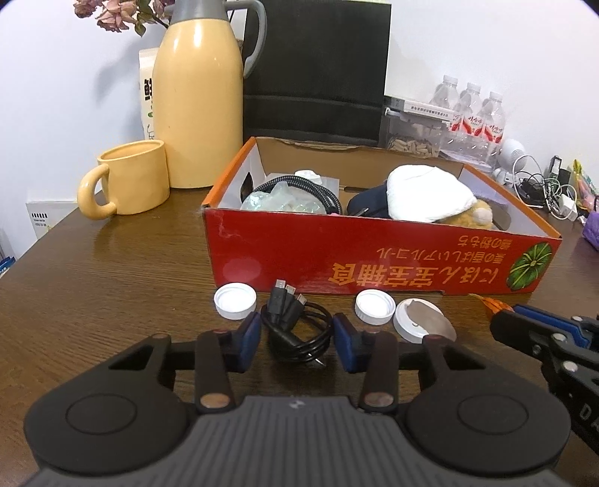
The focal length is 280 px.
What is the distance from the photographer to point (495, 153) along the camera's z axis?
1.615 feet

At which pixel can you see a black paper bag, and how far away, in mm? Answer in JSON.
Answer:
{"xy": [315, 67], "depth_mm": 402}

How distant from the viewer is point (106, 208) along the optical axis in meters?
0.28

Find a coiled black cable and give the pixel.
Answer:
(296, 333)

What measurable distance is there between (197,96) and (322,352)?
1.099ft

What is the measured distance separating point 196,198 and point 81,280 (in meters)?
0.19

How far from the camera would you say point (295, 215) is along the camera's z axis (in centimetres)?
16.9

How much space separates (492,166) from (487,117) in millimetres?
117

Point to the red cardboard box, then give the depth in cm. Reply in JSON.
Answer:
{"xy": [337, 259], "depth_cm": 18.9}

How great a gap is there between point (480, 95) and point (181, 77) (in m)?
0.61

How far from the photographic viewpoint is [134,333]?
0.17 meters

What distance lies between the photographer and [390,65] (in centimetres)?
46.7

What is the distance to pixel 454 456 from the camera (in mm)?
36

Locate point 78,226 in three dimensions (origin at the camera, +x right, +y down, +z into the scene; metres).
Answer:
(-0.285, -0.030, 0.280)

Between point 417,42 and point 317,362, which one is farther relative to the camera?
point 417,42

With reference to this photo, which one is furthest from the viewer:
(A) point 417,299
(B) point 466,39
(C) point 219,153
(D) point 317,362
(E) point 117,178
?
(B) point 466,39

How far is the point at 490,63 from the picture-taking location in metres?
0.42

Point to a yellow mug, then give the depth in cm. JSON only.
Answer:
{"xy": [127, 180], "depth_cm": 28.2}

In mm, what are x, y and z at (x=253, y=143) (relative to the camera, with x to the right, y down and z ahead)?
(-56, -134, 333)

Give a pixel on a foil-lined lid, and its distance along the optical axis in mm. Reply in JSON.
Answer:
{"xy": [419, 322], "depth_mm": 178}

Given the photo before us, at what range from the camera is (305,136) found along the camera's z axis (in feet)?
1.53

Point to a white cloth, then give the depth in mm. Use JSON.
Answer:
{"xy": [427, 191], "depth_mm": 238}

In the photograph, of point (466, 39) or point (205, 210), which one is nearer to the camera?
point (205, 210)
